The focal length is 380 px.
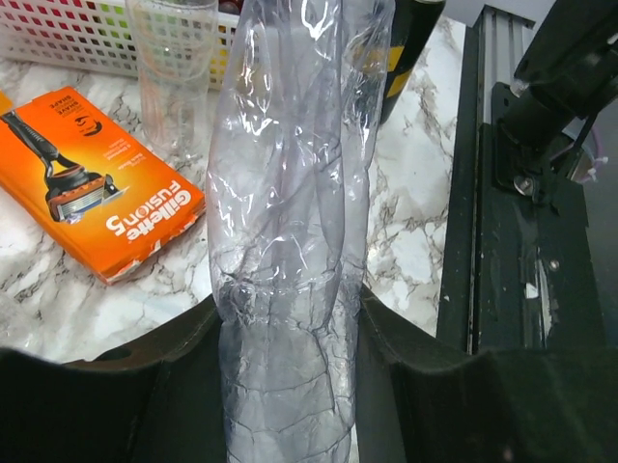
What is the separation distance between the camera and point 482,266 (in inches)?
14.36

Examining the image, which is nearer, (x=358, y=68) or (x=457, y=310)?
(x=358, y=68)

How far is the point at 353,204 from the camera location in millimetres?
91

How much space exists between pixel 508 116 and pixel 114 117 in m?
0.443

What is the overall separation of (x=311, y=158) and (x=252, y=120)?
1.6 centimetres

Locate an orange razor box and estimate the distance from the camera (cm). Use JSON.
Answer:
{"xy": [98, 203], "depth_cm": 29.2}

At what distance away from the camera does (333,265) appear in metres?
0.089

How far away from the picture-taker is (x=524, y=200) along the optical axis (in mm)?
421

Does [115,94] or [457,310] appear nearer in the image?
[457,310]

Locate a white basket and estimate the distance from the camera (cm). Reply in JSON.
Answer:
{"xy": [88, 40], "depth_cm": 34.0}

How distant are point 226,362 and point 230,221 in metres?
0.035

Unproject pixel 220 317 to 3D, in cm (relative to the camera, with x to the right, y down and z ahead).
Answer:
(-2.6, 2.3, 10.6)

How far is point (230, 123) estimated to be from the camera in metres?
0.086

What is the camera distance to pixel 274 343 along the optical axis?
90 millimetres

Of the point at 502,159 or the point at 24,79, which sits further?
the point at 502,159

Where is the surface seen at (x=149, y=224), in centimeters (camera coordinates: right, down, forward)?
(-12.5, -0.9, 29.1)

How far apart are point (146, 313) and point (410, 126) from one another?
348 millimetres

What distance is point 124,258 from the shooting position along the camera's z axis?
270mm

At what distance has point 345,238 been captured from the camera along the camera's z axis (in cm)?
9.1
